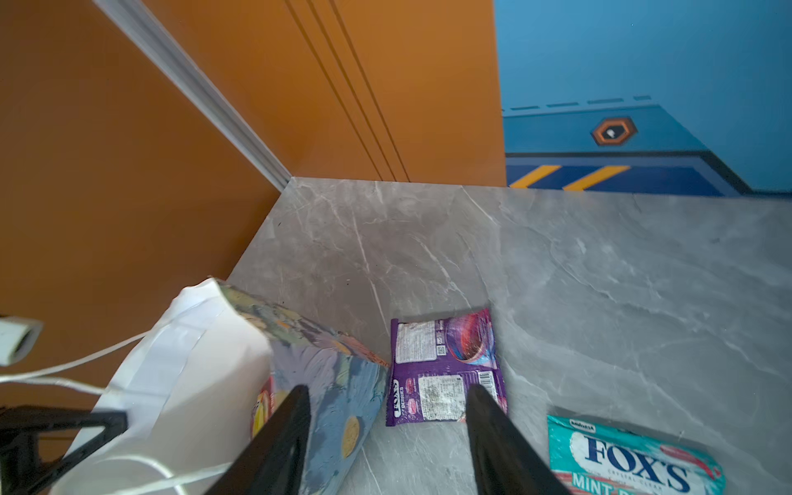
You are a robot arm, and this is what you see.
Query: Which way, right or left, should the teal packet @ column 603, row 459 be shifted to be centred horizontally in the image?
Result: Left.
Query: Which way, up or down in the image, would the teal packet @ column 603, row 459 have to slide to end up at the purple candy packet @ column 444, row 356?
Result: Up.
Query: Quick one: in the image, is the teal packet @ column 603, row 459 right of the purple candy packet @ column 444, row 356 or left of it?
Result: Right.
